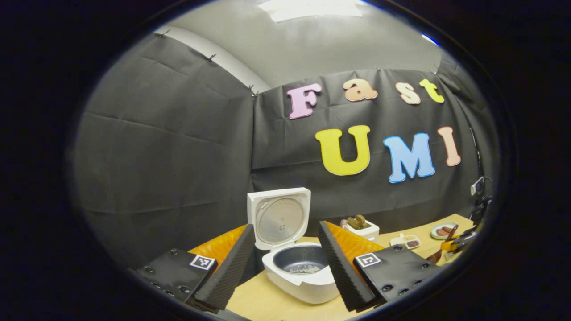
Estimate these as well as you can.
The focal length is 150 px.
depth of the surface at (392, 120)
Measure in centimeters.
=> 70.3 cm
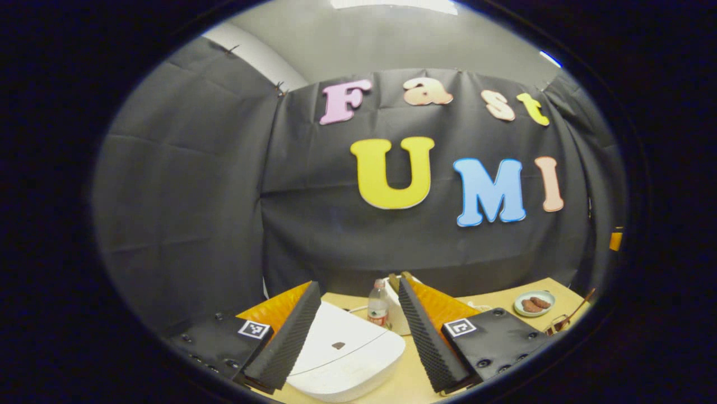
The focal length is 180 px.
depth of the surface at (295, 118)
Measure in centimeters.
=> 90.5 cm
